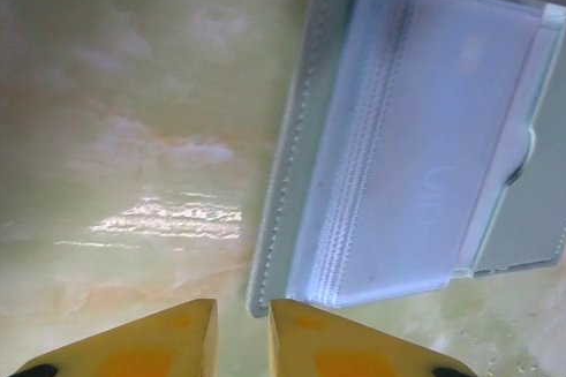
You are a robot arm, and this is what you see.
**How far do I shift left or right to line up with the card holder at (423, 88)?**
right: 50 millimetres

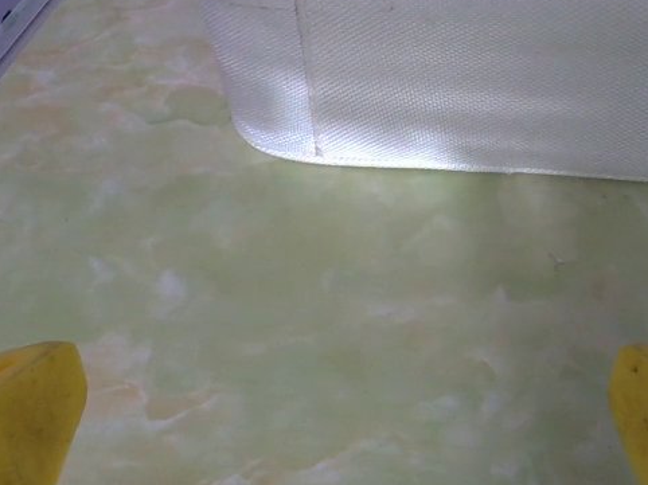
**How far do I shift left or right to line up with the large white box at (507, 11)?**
right: 48 millimetres

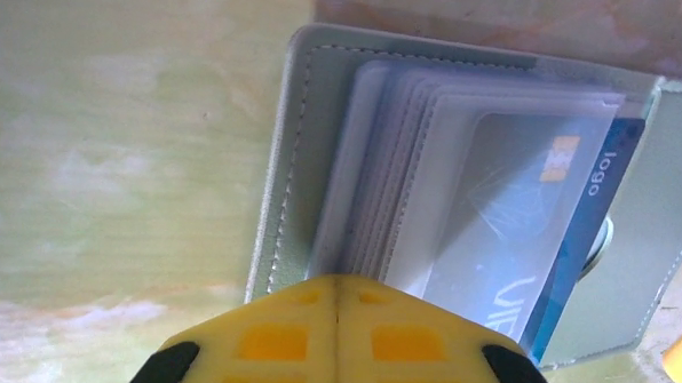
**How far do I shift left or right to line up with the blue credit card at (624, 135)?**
right: 66 millimetres

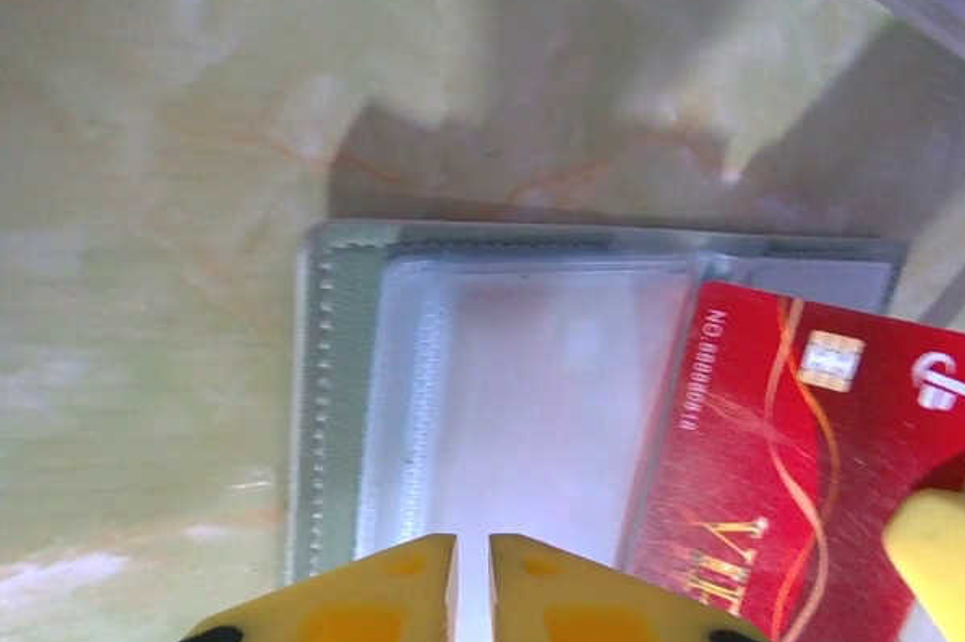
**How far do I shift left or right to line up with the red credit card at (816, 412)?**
right: 65 millimetres

